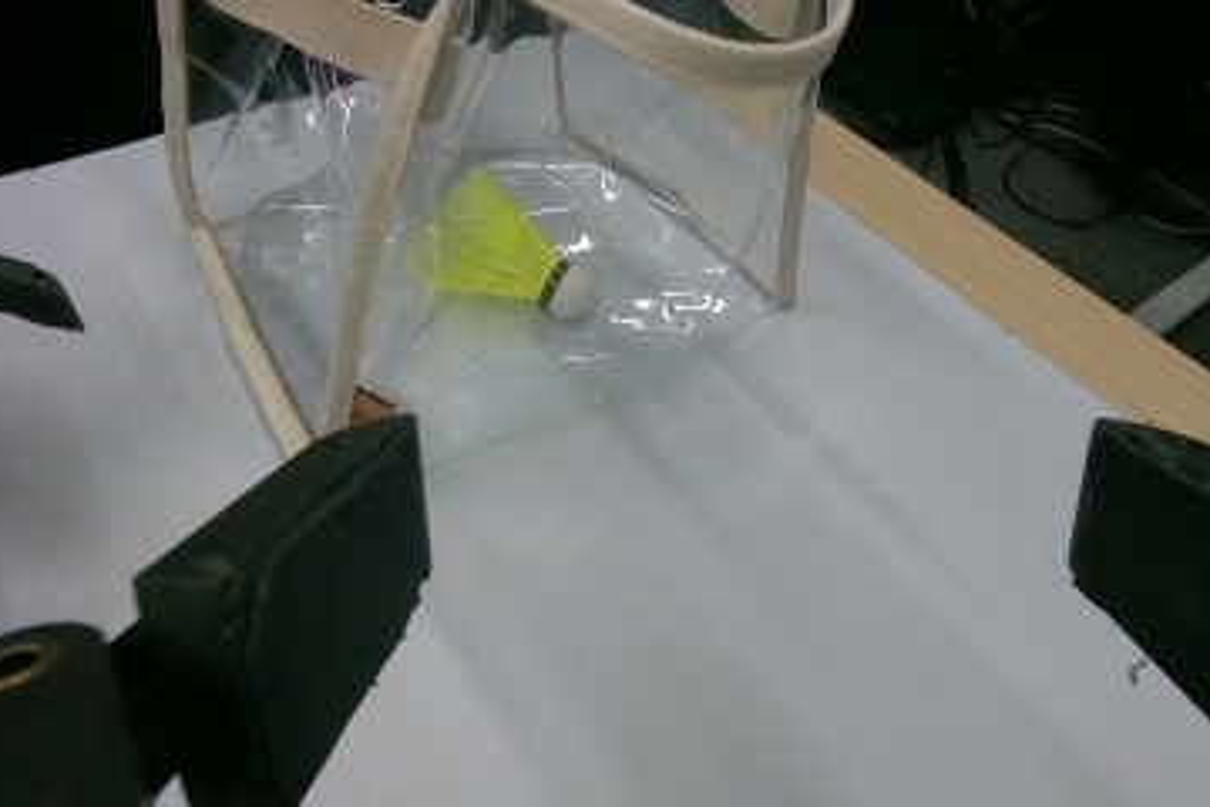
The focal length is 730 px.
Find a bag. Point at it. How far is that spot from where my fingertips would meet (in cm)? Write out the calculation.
Where the fingertips would meet: pixel (745, 445), depth ≈ 11.2 cm
Bag: pixel (583, 193), depth ≈ 42.9 cm
Ahead = object depth − fingertip depth = 42.9 − 11.2 = 31.7 cm
Right of the fingertips ≈ -7.0 cm
Down from the fingertips ≈ -12.9 cm
Total distance = √(ahead² + right² + down²) = √(31.7² + (-7.0)² + (-12.9)²) = 34.9 cm
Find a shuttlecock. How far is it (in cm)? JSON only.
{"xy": [482, 257], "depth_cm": 36.5}
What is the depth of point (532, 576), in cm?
28.6
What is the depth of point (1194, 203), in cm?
156.5
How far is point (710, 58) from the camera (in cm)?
15.6
